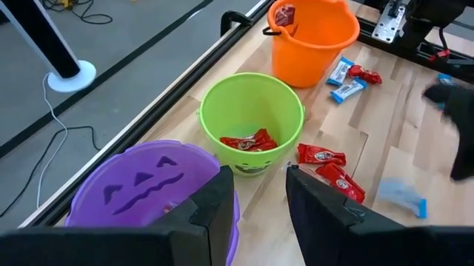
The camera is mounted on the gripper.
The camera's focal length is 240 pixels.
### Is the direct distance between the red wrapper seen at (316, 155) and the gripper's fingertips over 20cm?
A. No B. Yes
B. Yes

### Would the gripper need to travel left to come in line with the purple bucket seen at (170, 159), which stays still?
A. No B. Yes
B. Yes

